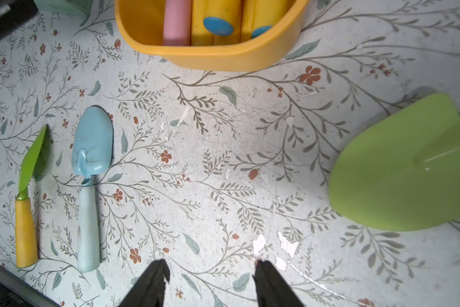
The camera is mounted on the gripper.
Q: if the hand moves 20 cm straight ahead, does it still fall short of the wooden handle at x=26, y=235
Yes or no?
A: no
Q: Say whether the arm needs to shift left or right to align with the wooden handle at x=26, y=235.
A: left
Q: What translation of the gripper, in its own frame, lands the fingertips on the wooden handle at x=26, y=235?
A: 29.2 cm left, 15.2 cm down, 16.1 cm forward
